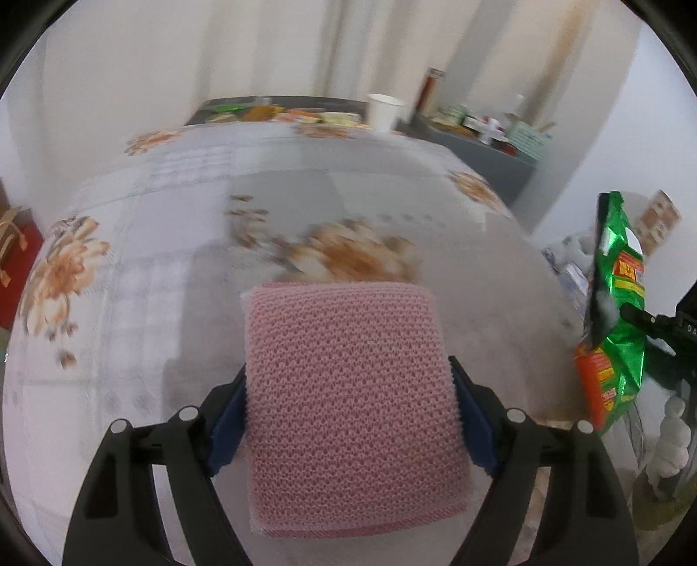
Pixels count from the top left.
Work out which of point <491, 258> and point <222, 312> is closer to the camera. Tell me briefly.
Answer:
That's point <222, 312>.
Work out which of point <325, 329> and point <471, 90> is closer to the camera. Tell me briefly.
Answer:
That's point <325, 329>.
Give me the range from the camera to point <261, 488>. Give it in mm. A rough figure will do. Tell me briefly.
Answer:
I'd say 69 mm.
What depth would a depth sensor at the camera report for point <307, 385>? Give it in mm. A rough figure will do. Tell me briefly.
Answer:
Roughly 84 mm from the viewpoint.
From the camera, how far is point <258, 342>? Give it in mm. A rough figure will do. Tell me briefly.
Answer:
Roughly 90 mm from the viewpoint.
